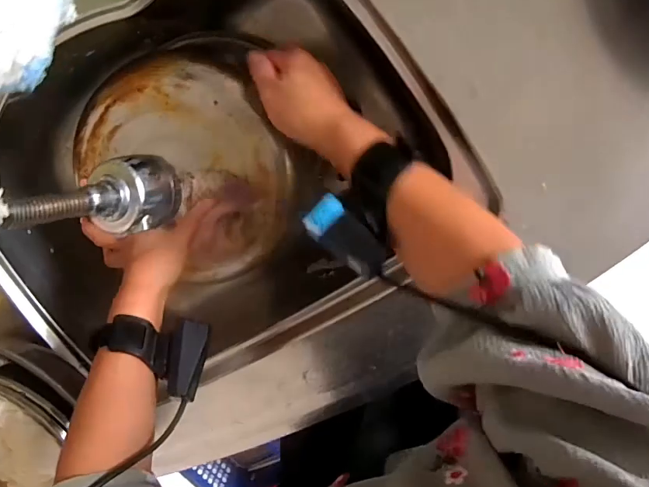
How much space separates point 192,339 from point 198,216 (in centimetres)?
11.3

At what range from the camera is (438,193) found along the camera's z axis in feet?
0.98

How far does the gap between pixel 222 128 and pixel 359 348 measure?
0.24 metres

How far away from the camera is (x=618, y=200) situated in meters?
0.36

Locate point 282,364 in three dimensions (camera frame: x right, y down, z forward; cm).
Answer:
(-4.0, 11.9, 45.8)

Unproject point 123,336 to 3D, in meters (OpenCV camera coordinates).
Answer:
(-0.161, 0.077, 0.358)

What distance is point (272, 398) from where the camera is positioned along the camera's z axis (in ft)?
1.54

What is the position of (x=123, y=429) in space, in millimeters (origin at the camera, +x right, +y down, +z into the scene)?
(-147, 143, 318)

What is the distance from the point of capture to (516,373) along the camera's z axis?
0.679 feet

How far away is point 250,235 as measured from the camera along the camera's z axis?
444 millimetres

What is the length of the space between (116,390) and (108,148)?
9.24 inches

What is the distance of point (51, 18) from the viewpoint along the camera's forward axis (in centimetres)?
12.1

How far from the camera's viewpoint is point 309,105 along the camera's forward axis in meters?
0.35

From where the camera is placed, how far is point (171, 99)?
0.40 meters

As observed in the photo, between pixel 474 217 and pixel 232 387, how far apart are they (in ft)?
1.03

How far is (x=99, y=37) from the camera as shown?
0.51 m
